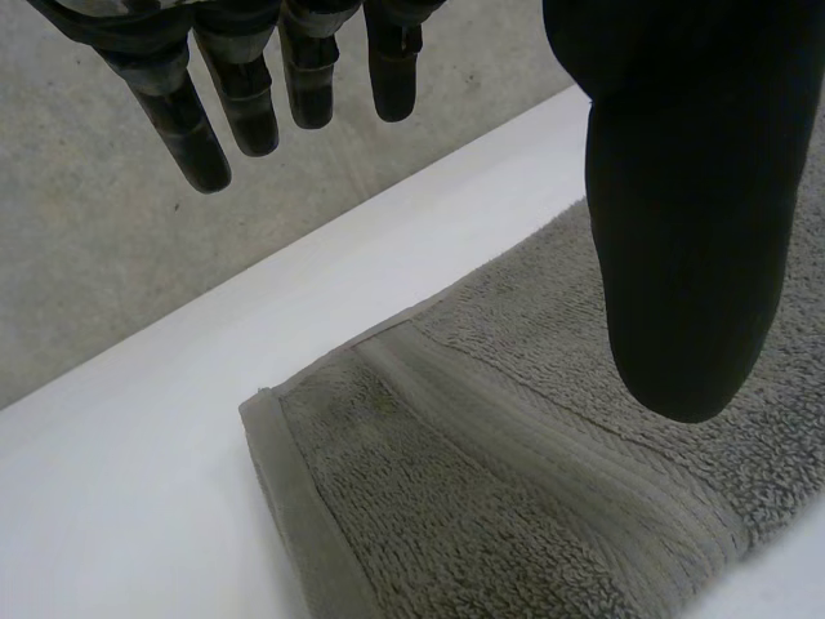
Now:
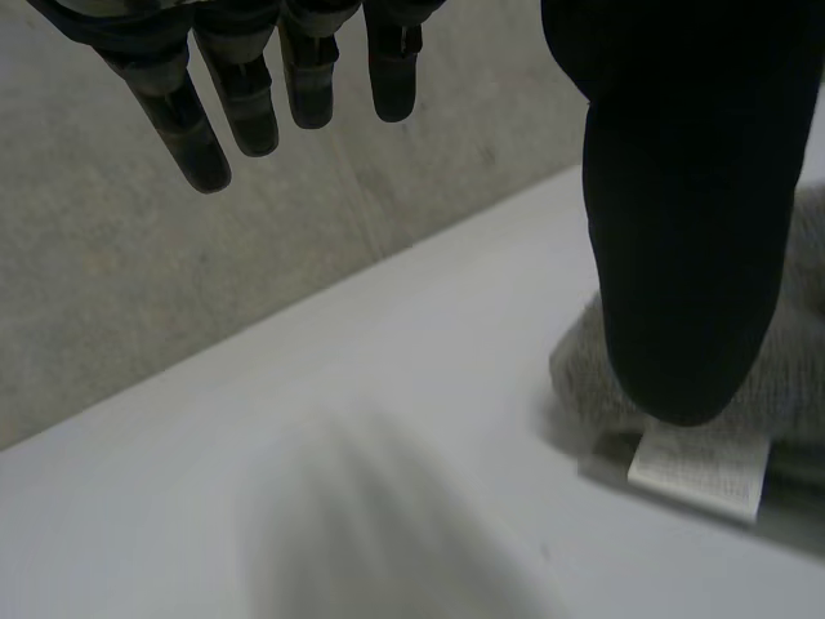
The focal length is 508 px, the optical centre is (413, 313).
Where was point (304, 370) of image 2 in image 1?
[295, 312]
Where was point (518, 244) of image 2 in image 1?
[512, 169]
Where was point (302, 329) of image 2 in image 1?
[289, 273]
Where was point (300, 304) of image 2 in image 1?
[285, 250]
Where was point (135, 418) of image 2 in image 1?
[120, 375]
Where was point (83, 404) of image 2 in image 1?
[63, 366]
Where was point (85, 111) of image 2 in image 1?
[25, 41]
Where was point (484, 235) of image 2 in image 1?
[473, 164]
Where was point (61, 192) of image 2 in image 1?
[10, 137]
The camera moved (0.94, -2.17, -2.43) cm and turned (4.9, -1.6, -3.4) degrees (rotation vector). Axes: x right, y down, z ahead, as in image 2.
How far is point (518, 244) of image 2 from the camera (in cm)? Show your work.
In image 1: (512, 169)
Lens distortion: small
Without the rotation = (512, 169) rotated by (-4.9, 1.6, 3.4) degrees = (532, 221)
Parallax in y = 221 - 244 = -23 px
Pixels from centre = 221 - 313 = -92 px
Depth = (focal length × move down - pixels from centre × move ahead) / parallax = (508 × (-2.17) - (-92) × (-2.43)) / (-23) = (-1102.36 - 223.56) / (-23) = -1325.92 / (-23) = 57.6 cm
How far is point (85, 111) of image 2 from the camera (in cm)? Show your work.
In image 1: (25, 41)
Lens distortion: small
Without the rotation = (25, 41) rotated by (-4.9, 1.6, 3.4) degrees = (77, 79)
Parallax in y = 79 - 111 = -32 px
Pixels from centre = 79 - 313 = -234 px
Depth = (focal length × move down - pixels from centre × move ahead) / parallax = (508 × (-2.17) - (-234) × (-2.43)) / (-32) = (-1102.36 - 568.62) / (-32) = -1670.98 / (-32) = 52.2 cm
